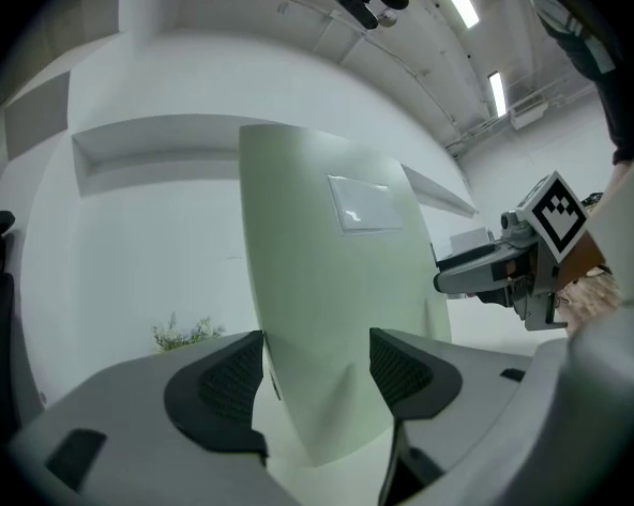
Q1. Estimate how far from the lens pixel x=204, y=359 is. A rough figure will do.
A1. 5cm, roughly.

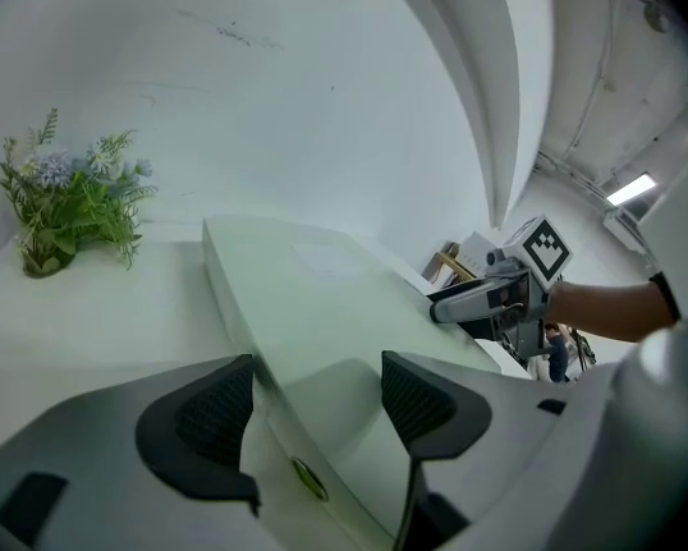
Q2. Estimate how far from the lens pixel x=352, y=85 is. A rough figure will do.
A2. 25cm, roughly.

